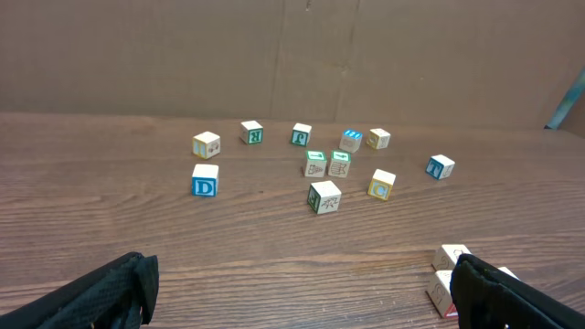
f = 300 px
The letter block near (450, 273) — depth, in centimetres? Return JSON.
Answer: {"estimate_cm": 8}
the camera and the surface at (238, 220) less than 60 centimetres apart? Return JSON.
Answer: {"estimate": true}
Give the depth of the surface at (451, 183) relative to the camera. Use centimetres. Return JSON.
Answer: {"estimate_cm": 51}
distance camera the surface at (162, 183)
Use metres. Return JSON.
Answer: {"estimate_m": 0.39}
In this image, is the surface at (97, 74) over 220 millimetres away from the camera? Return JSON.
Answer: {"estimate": true}
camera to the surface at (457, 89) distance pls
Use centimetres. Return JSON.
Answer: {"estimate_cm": 71}
